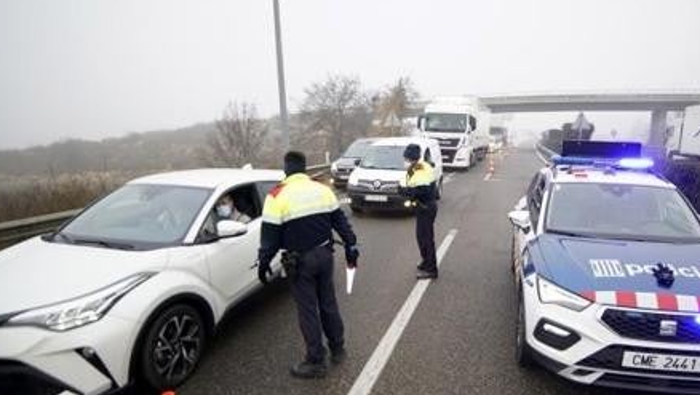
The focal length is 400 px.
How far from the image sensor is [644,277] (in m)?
2.63

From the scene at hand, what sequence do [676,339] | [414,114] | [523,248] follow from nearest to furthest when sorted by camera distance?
[676,339] < [523,248] < [414,114]

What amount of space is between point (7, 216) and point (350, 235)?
7835mm

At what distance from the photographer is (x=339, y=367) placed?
3400 mm

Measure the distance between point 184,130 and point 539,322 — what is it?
55828 millimetres

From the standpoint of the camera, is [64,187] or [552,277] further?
[64,187]

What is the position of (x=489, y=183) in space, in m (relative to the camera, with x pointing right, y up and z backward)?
(5.57, 0.57, -15.31)

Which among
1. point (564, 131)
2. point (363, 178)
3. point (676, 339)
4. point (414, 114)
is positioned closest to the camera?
point (676, 339)

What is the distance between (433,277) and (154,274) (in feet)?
11.1

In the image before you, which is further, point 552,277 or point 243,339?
point 243,339

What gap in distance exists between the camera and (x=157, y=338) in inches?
122

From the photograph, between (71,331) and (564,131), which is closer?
(71,331)

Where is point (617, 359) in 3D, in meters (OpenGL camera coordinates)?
(1.76, -1.06, -2.42)

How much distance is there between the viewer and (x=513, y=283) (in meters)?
4.97

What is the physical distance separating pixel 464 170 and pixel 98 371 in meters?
19.0

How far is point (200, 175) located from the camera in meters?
4.67

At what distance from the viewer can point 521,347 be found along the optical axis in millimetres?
3077

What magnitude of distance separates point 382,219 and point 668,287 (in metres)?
6.73

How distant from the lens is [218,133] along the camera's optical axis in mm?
24206

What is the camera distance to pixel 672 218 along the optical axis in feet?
11.6

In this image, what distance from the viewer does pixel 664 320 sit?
2.35m

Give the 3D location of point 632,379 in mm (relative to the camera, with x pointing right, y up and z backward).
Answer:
(1861, -1202, -2409)

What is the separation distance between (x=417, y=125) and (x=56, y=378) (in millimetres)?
18949
